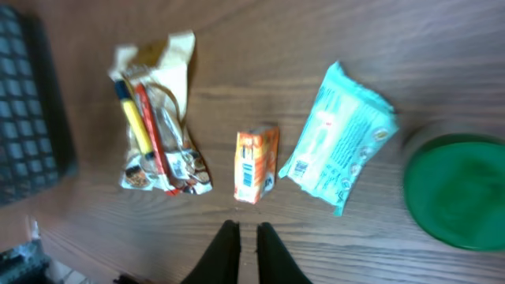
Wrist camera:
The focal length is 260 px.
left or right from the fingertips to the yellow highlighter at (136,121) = left
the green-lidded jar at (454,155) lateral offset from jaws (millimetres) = right 115
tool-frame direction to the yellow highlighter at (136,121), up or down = down
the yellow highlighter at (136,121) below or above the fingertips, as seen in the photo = above
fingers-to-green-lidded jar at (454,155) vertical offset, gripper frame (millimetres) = up 5
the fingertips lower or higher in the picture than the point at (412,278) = higher
